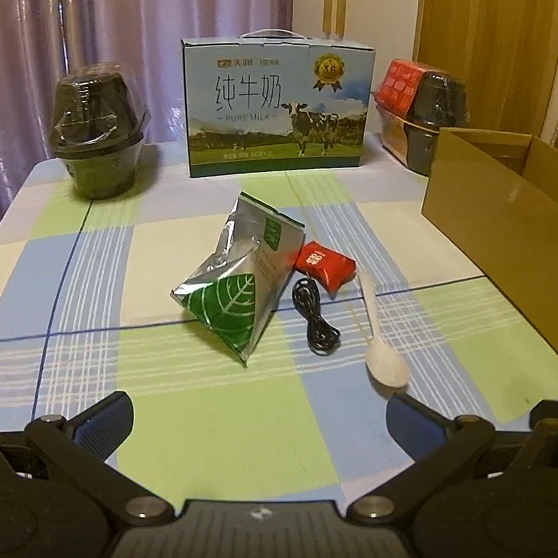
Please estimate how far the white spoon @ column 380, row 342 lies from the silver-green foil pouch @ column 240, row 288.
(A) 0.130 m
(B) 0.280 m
A
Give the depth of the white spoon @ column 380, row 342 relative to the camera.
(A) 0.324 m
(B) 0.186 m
A
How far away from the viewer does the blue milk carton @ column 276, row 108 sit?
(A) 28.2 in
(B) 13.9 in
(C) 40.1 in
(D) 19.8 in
D
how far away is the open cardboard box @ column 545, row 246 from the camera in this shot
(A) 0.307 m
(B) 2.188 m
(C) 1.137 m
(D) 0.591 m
A
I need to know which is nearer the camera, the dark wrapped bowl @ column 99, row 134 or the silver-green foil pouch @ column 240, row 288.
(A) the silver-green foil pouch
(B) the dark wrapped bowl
A
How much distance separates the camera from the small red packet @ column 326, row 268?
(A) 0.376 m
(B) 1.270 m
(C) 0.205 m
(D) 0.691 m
A
